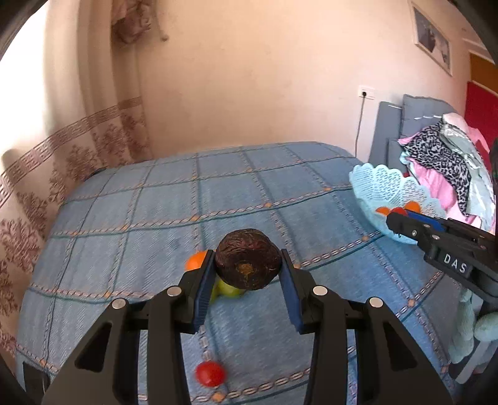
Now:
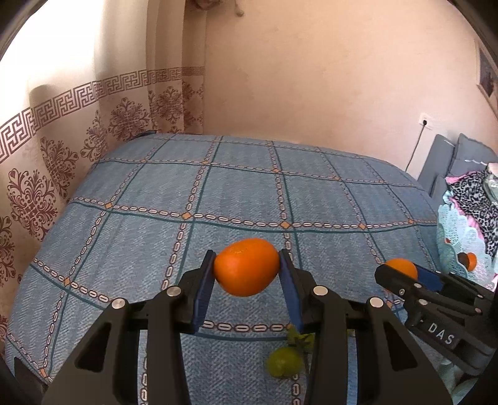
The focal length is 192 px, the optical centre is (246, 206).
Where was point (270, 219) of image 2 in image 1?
[183, 216]
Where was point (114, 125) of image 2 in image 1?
[70, 170]
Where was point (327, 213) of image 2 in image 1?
[232, 202]
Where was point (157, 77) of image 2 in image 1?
[97, 119]
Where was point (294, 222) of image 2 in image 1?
[202, 215]
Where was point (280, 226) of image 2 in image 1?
[190, 220]
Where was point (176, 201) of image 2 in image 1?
[118, 219]
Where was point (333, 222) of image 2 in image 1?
[238, 207]
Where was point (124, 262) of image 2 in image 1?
[87, 268]
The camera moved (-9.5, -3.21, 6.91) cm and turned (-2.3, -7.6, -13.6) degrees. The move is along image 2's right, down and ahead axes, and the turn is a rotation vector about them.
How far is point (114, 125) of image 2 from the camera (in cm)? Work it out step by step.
Match in image 1: (70, 170)
Lens distortion: too large to triangulate
Depth by eye ≈ 40.1 cm
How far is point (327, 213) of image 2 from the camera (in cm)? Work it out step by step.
Match in image 1: (232, 202)
Lens distortion: too large to triangulate
Depth by eye ≈ 26.6 cm
